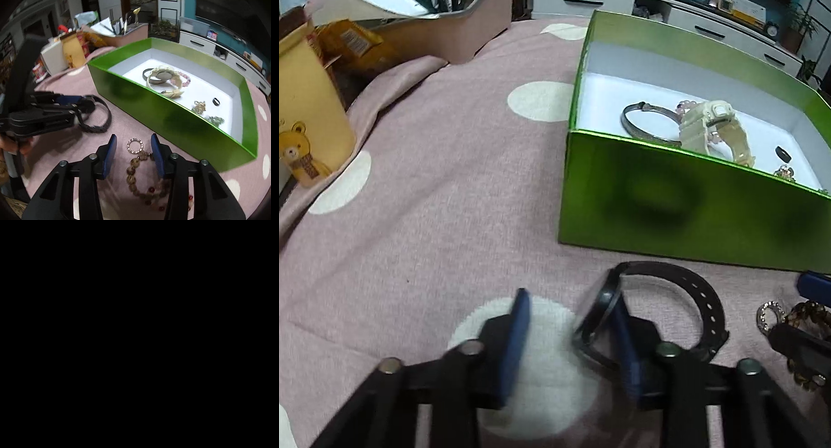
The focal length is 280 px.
distant one of the pen holder at column 461, row 30, the green box at column 705, row 210: pen holder
the black watch at column 702, row 297 distance from viewpoint (inches): 4.7
camera-nearest of the surface at column 476, row 224 and the surface at column 371, row 52: surface at column 476, row 224
